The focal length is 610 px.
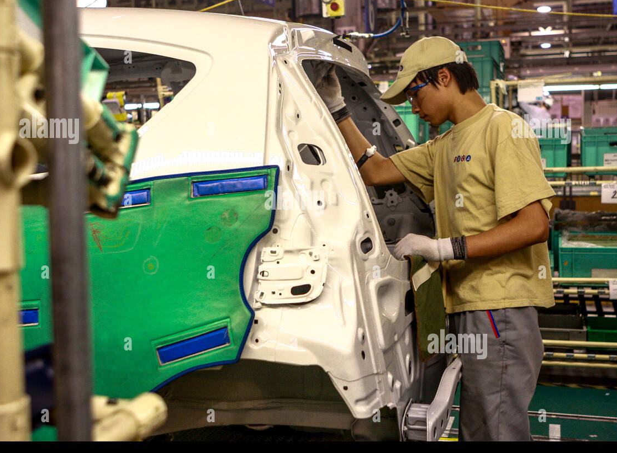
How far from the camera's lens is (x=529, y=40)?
11.5 m

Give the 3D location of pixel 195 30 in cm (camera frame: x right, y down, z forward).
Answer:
(-43, -75, 232)

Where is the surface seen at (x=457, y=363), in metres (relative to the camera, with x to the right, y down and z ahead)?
(0.62, 0.57, 2.56)

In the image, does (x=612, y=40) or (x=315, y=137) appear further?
(x=612, y=40)

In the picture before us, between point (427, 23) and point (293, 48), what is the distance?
8558mm

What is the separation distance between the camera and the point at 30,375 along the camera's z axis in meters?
0.92

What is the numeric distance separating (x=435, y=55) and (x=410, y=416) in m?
1.54

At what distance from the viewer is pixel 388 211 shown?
3435 mm

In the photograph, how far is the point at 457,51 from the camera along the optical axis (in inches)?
106

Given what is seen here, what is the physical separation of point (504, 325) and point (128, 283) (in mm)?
1530

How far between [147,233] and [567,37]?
11871 millimetres

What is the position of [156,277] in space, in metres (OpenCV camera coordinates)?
(-0.49, 0.17, 1.95)

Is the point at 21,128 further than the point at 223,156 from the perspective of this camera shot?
No

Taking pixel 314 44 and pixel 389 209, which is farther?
pixel 389 209

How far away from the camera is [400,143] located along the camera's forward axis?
3.41 m

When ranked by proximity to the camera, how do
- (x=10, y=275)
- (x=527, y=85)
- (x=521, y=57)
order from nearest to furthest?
(x=10, y=275), (x=527, y=85), (x=521, y=57)

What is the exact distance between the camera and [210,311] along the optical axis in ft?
6.30

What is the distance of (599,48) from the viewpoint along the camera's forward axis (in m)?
10.6

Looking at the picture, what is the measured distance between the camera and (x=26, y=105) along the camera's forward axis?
0.85m

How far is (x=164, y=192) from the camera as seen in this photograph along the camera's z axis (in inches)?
79.2

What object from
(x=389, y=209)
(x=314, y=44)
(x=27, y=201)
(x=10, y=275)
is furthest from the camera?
(x=389, y=209)

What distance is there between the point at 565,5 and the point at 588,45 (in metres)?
4.08

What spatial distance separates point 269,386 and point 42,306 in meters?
0.80
